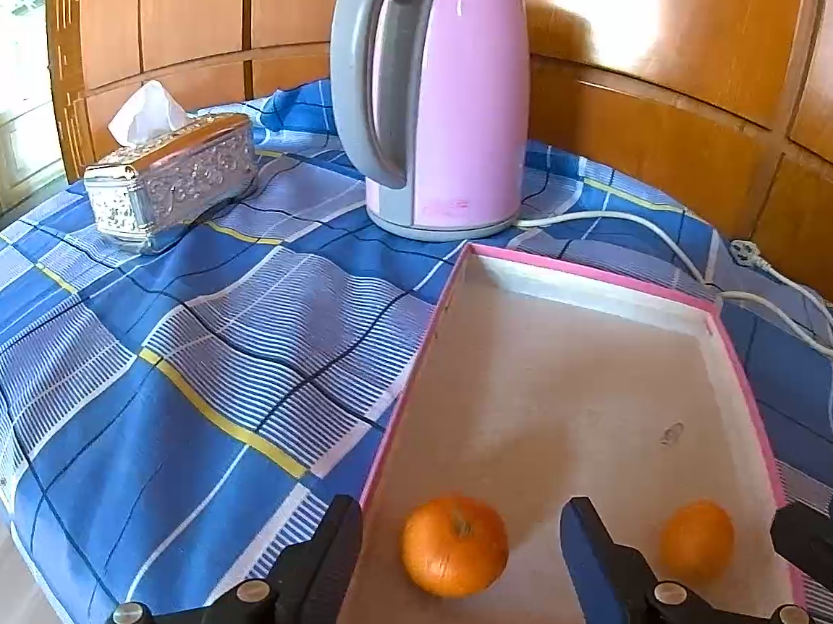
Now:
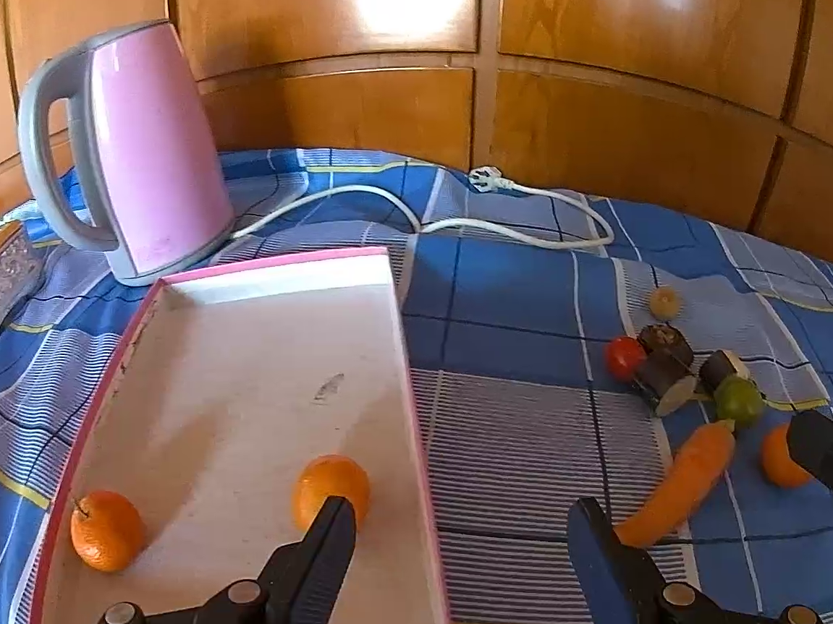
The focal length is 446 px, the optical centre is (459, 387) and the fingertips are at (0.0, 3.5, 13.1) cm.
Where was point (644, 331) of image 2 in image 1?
out of view
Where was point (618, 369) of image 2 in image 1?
out of view
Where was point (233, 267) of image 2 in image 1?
[555, 264]
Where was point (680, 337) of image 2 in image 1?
out of view
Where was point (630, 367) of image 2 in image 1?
out of view
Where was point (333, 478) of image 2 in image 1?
[710, 527]
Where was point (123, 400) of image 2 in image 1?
[433, 373]
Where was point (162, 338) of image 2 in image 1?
[464, 312]
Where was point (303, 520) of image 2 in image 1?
[685, 566]
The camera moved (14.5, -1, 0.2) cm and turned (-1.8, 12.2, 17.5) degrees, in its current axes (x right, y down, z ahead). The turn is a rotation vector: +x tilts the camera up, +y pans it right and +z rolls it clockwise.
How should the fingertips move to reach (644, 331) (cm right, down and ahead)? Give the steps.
In image 1: out of view, so can't triangulate
Depth by eye ~ 28.8 cm
Right of the camera ~ 12.8 cm
Down from the camera ~ -3.9 cm
From the fingertips = (right, down, depth) - fingertips = (12.8, -3.9, 28.8) - (0.0, 3.5, 13.1) = (12.8, -7.4, 15.7) cm
Between the fingers? no
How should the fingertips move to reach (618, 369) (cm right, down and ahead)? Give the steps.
In image 1: out of view, so can't triangulate
Depth by eye ~ 27.0 cm
Right of the camera ~ 10.1 cm
Down from the camera ~ -1.1 cm
From the fingertips = (right, down, depth) - fingertips = (10.1, -1.1, 27.0) - (0.0, 3.5, 13.1) = (10.1, -4.6, 13.9) cm
Between the fingers? no
